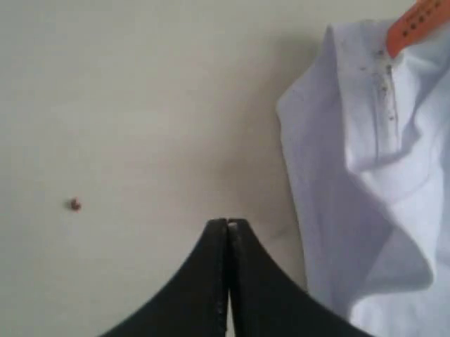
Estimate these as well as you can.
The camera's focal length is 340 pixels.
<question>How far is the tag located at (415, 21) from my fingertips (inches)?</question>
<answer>About 7.6 in.</answer>
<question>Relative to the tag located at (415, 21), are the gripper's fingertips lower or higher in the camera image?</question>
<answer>Lower.</answer>
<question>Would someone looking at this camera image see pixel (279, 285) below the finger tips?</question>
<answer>Yes.</answer>
